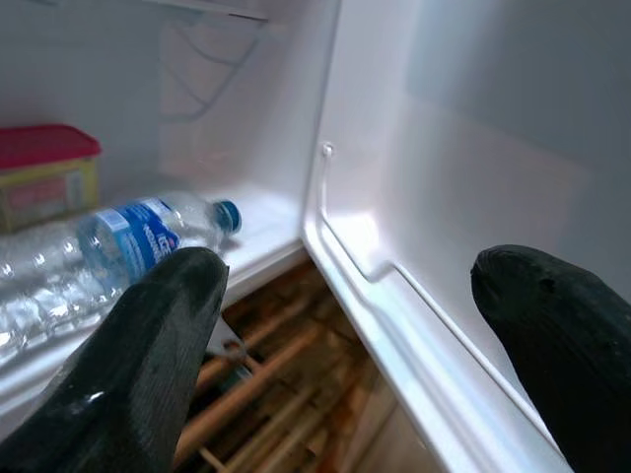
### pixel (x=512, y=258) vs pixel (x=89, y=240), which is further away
Pixel (x=89, y=240).

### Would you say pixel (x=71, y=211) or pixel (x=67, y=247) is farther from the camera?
Pixel (x=71, y=211).

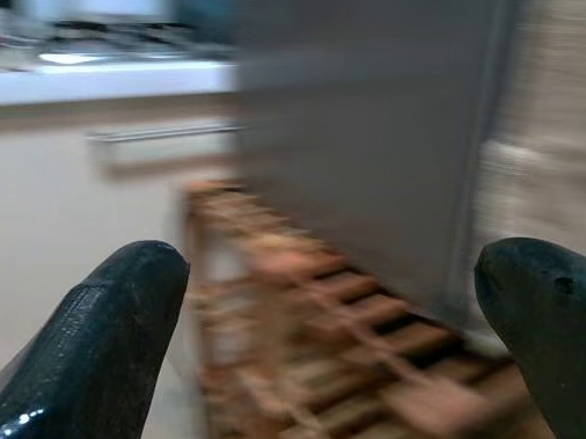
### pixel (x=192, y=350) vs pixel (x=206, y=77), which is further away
Pixel (x=192, y=350).

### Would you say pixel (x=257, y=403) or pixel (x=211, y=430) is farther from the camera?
Pixel (x=211, y=430).

